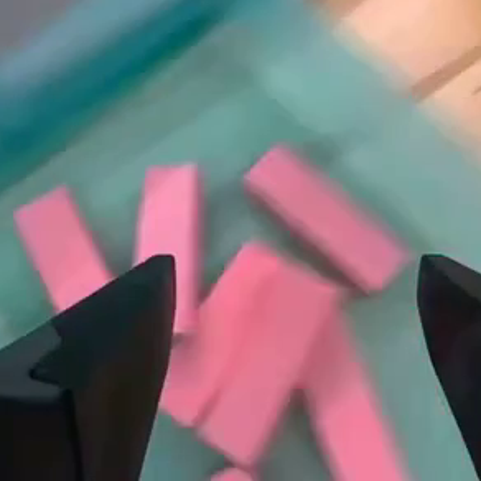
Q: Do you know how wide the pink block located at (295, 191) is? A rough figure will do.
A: 3 centimetres
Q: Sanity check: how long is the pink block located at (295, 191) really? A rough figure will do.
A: 8 centimetres
